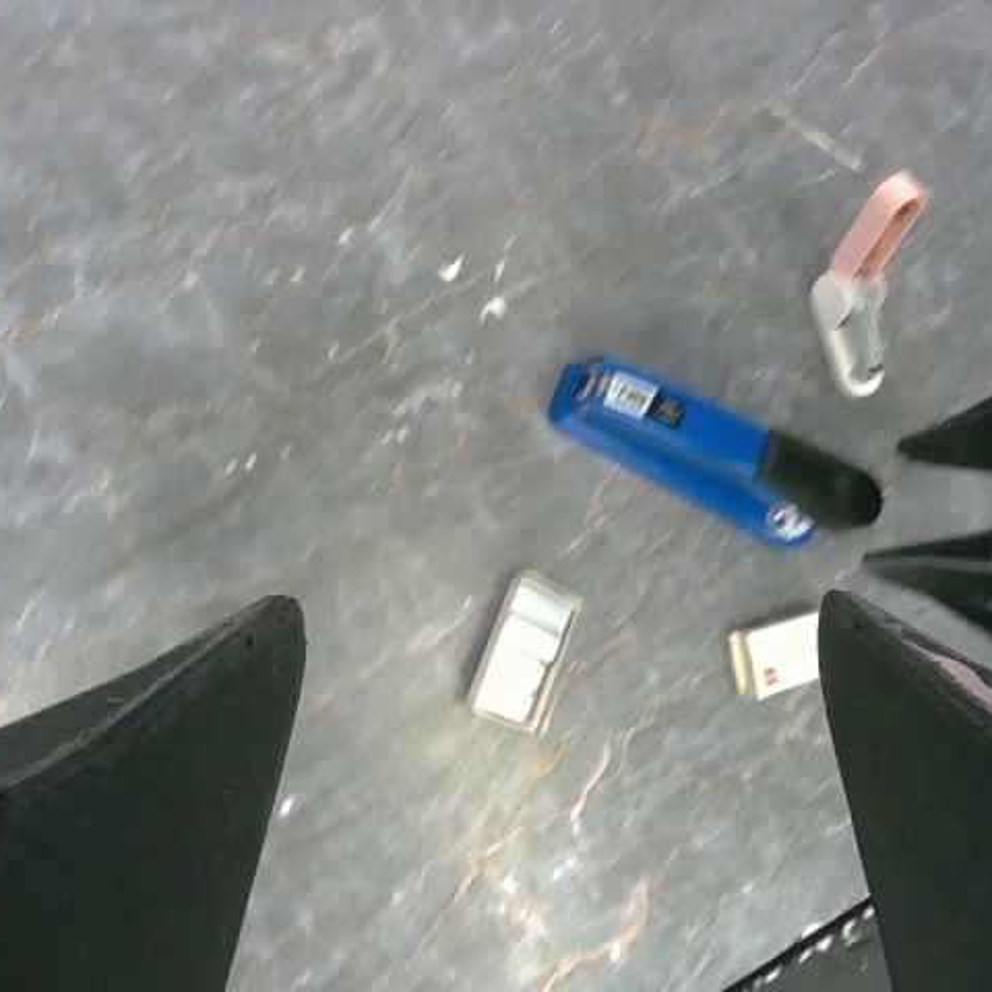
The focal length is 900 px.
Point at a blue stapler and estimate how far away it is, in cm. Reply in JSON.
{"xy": [732, 463], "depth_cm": 38.3}
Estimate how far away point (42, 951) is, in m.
0.07
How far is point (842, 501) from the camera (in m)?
0.41
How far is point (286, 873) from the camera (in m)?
0.34
